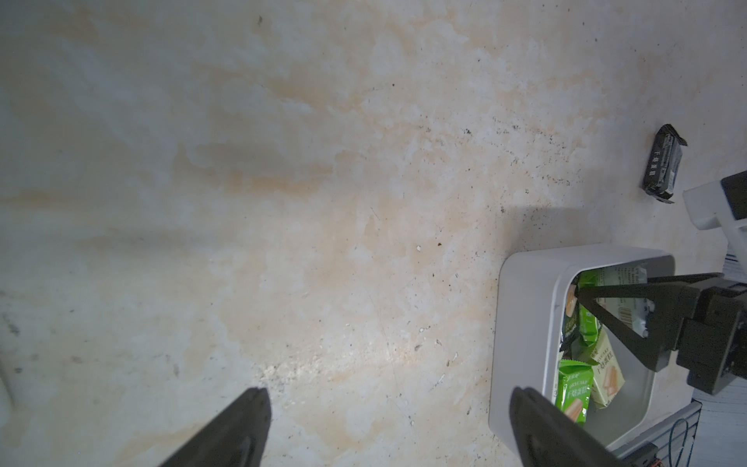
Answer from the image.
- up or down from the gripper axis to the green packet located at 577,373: down
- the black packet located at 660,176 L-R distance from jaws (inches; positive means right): 13.2
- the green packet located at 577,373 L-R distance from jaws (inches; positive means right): 7.7
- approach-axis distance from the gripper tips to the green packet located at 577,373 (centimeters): 11.1
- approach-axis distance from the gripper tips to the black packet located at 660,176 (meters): 0.244
